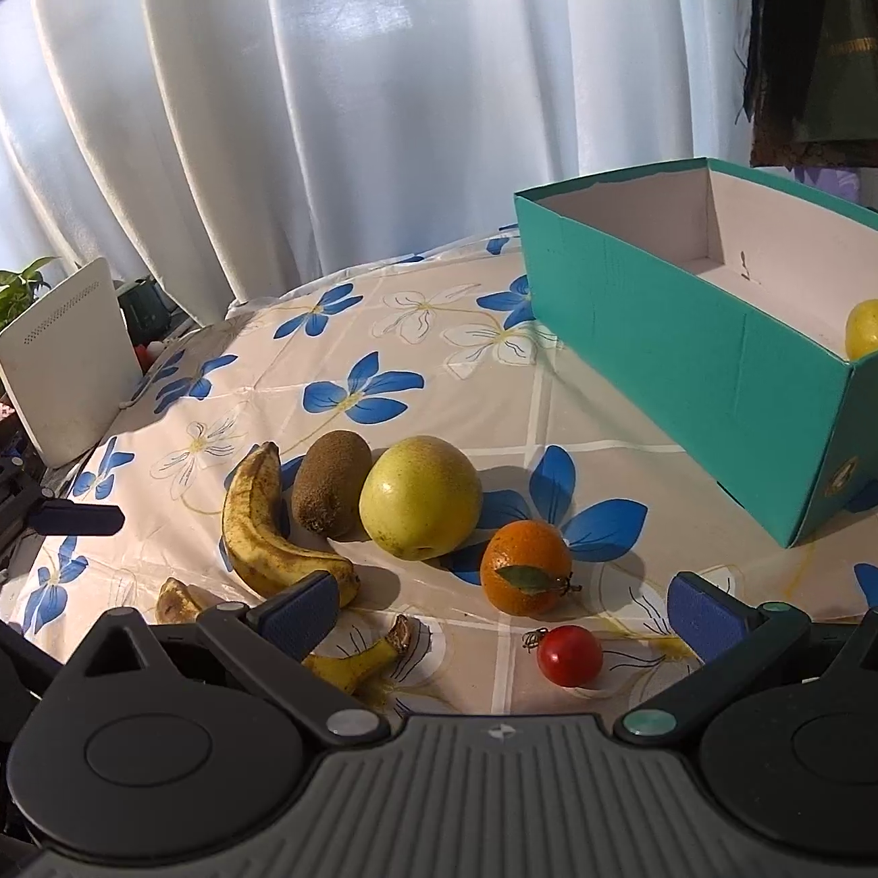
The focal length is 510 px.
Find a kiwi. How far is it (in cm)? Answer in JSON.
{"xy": [332, 473], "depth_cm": 26.8}
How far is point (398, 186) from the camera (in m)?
0.561
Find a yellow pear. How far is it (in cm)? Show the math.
Pixel: (422, 489)
Edges: (376, 543), (464, 455)
Size in the image = √((464 − 376)² + (543 − 455)²) = 124 px
Actual size ≈ 6.0 cm
Distance = focal length × actual size ÷ size in the image = 510 × 6.0 ÷ 124 = 24.7 cm
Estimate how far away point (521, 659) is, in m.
0.209
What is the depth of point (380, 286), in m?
0.529
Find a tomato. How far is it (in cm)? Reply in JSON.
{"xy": [569, 654], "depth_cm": 18.8}
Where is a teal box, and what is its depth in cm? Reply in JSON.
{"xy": [707, 285], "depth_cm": 19.6}
